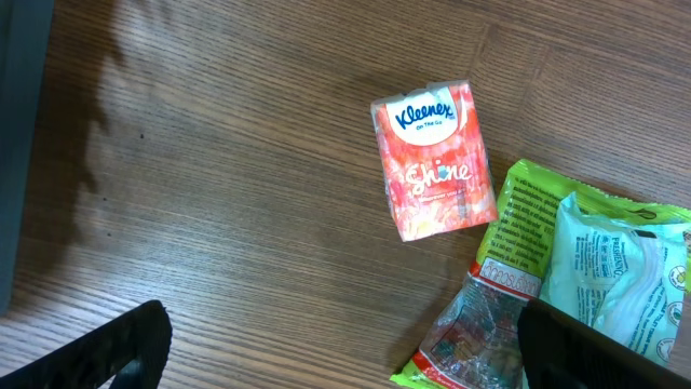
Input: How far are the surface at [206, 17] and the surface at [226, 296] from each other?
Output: 166 mm
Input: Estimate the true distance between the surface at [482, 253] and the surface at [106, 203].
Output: 228 mm
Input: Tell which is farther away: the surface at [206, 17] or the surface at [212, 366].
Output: the surface at [212, 366]
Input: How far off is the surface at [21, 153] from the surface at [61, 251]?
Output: 62 mm
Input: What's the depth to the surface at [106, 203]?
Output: 211 mm
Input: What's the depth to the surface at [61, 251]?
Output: 217 mm
